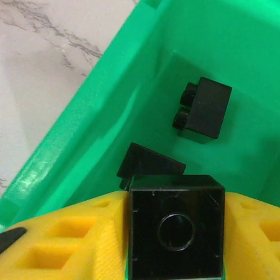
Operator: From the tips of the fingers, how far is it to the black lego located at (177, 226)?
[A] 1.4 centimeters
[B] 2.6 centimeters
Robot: [A]
